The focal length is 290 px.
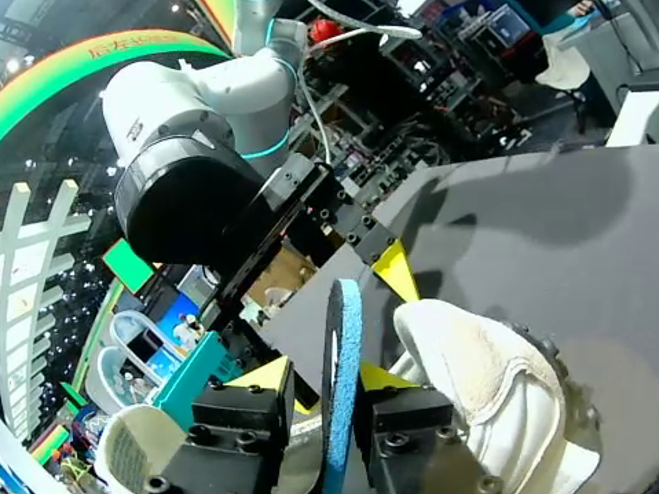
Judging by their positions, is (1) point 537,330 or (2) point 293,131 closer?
(1) point 537,330

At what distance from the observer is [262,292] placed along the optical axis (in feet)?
9.98

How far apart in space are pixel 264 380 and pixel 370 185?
227.4cm

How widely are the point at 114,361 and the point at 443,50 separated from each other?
24.211 ft

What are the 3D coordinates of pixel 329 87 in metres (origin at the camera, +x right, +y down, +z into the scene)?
(-0.005, -1.275, 2.082)

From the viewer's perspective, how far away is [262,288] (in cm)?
305.0

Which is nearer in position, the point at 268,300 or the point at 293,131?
the point at 293,131

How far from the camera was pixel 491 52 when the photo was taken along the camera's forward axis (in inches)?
126.75

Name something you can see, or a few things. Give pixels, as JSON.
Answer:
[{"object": "insole", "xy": [341, 380]}]

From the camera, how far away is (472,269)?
0.28 metres

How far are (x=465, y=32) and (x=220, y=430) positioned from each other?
16.882 feet

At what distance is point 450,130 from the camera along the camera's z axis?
2.20 m

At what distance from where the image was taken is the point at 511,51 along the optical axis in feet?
8.70

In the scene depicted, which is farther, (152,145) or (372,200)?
(372,200)

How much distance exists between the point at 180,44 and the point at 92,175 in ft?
10.38

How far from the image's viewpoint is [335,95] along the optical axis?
2041mm

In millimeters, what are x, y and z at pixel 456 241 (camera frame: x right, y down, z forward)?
(163, -8, 353)

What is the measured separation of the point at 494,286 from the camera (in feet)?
0.76
